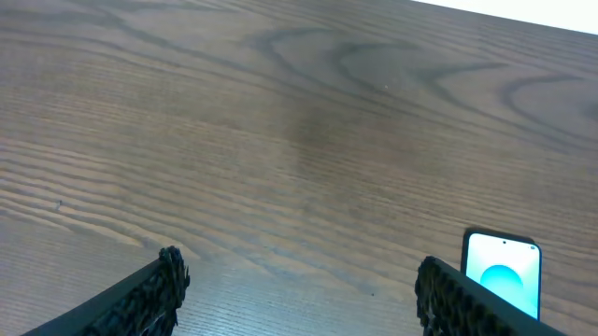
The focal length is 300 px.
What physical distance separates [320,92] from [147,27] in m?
0.222

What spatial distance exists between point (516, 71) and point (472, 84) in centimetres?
5.8

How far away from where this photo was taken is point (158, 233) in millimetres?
308

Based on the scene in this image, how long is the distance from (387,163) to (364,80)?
3.96 inches

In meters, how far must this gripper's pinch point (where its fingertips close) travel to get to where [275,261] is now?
0.219

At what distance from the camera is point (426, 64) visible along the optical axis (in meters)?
0.357

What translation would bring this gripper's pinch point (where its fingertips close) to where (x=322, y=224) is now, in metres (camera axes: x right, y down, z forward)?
(0.023, 0.024, 0.218)

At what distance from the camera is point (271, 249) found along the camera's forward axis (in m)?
0.307

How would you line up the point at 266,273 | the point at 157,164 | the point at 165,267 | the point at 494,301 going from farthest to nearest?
the point at 157,164
the point at 266,273
the point at 165,267
the point at 494,301

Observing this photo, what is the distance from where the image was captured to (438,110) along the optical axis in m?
0.344

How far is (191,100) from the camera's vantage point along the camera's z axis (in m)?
0.341

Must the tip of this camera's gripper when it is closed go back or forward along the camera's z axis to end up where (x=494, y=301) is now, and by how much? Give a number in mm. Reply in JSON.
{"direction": "back", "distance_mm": 28}

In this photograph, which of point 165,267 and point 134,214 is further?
point 134,214

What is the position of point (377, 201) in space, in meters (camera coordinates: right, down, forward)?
(0.080, 0.034, 0.320)

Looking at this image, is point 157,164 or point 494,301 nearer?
point 494,301

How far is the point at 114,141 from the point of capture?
32.9 cm

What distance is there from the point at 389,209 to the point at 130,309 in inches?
11.04

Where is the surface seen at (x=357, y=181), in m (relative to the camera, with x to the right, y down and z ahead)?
(0.060, 0.014, 0.324)

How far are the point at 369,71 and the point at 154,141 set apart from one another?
25.5cm

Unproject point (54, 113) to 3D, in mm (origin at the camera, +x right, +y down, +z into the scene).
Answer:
(-275, -61, 335)

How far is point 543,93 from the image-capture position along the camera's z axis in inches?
13.83

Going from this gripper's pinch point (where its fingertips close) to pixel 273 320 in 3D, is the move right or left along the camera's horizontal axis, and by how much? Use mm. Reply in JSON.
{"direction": "left", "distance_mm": 26}

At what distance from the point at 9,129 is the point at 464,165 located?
50.0 cm

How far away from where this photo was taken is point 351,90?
1.140ft

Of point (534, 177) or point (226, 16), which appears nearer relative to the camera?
point (534, 177)

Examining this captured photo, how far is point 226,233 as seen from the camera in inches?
12.19

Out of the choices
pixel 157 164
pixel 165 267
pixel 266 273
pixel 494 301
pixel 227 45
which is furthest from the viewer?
pixel 227 45
